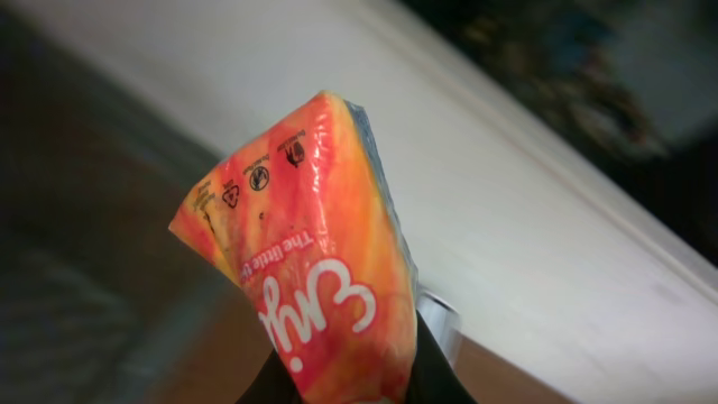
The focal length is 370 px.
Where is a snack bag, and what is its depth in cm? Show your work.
Position in the image: (285, 218)
Edge pixels: (247, 145), (413, 355)
Size in the image = √((413 - 247)² + (355 - 145)²) = 268 px
Actual size ≈ 5.2 cm
Distance from the camera = focal length × actual size / size in the image = 370 × 5.2 / 268 = 7.2 cm
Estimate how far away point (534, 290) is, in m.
0.609
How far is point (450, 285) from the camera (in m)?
0.655
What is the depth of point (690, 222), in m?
0.470
